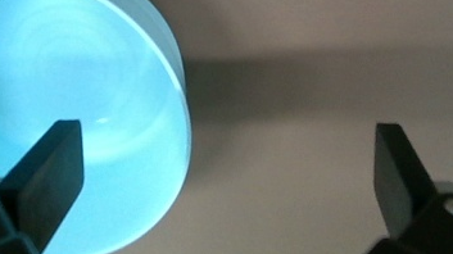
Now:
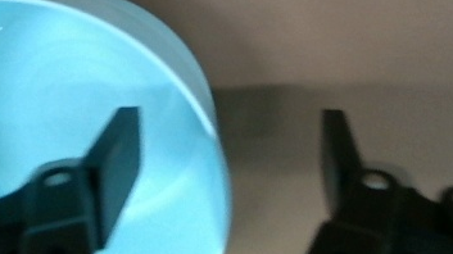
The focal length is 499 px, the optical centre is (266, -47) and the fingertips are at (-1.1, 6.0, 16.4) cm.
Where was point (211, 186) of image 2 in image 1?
[176, 137]
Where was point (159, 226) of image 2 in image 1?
[133, 166]
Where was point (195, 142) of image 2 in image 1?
[165, 99]
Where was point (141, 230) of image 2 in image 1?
[119, 169]
